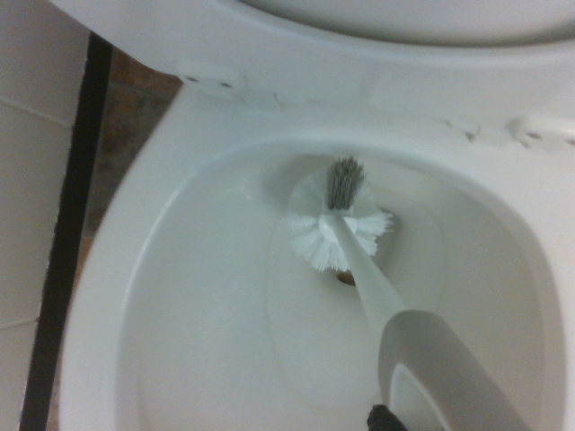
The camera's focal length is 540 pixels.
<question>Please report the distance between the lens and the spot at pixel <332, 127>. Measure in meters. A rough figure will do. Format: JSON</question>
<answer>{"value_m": 0.33}</answer>
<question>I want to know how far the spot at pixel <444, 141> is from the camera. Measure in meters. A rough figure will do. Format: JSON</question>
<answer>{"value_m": 0.33}</answer>
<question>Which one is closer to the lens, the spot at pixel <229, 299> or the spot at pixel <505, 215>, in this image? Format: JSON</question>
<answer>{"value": "spot at pixel <505, 215>"}</answer>
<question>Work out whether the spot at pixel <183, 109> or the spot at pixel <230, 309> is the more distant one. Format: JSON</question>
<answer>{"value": "spot at pixel <230, 309>"}</answer>
